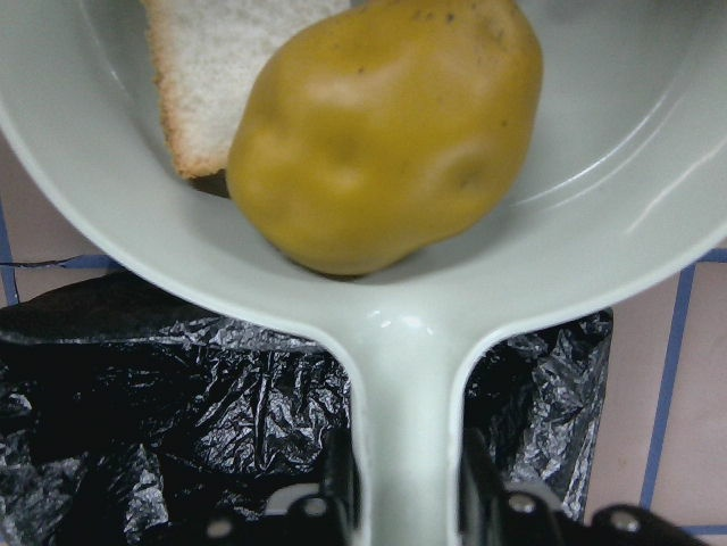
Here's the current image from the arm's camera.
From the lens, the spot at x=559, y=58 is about 17 cm away.
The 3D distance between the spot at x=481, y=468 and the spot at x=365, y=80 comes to 10 cm.
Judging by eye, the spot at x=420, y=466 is 13 cm from the camera.
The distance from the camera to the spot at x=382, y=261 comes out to 14 cm.
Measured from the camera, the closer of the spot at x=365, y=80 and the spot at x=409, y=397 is the spot at x=365, y=80.
